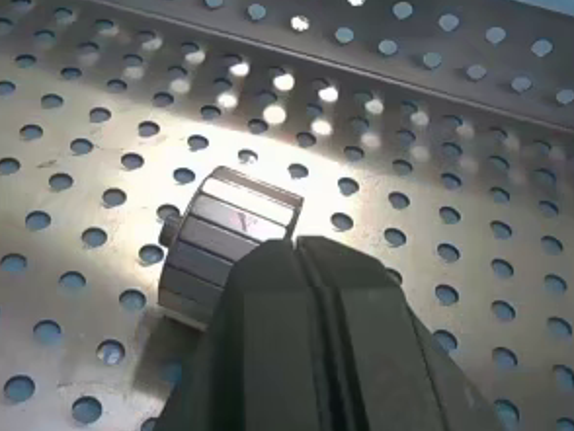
Measured from the camera, the farther of pixel (440, 26) and pixel (20, 258) is pixel (440, 26).
The additional distance from the camera to pixel (522, 197), beyond pixel (338, 350), is 0.16 metres.
Looking through the camera, pixel (504, 160) is about 0.25 metres away.
Seen from the camera, pixel (508, 229) lies at a depth of 0.23 metres.
The distance from the camera to pixel (321, 158) is 0.23 metres.
